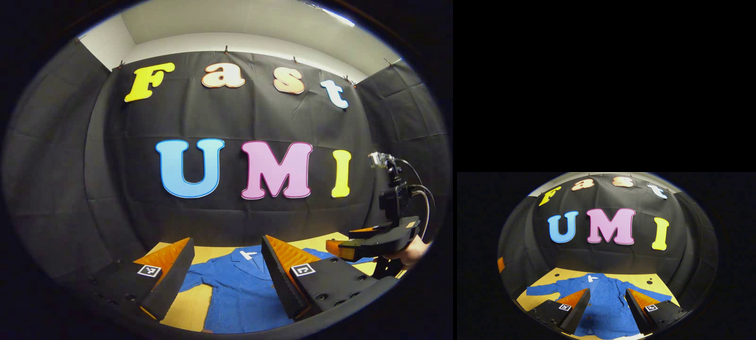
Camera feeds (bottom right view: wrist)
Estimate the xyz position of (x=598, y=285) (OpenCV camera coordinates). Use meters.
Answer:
(-0.062, 0.222, 0.504)

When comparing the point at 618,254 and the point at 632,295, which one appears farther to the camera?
the point at 618,254

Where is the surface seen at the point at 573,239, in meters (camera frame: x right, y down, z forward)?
(-0.285, -0.179, 0.571)

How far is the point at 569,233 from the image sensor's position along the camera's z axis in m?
0.539

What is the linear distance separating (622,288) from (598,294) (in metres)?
0.174

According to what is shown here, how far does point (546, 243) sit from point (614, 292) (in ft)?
2.749

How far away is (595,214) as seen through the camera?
1.519 ft

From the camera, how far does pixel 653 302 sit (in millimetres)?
72

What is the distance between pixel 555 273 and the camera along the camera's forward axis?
0.637m

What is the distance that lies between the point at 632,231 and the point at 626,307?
1.841ft

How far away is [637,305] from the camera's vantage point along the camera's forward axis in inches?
2.88

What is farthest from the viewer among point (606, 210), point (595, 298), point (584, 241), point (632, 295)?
point (584, 241)

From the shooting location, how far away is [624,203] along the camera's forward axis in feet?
1.336

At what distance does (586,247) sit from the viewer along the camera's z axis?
23.42 inches

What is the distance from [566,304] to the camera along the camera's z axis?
0.070m

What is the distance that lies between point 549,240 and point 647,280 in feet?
3.359

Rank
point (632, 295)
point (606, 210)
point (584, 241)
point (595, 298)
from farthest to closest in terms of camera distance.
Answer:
point (584, 241), point (606, 210), point (595, 298), point (632, 295)

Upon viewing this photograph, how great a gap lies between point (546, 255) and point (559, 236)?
0.370 metres

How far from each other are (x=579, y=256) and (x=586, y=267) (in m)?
0.143

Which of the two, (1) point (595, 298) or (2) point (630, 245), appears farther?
(2) point (630, 245)

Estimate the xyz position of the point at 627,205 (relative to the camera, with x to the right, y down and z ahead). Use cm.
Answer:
(15.7, -44.9, 41.3)

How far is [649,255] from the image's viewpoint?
1.826 feet
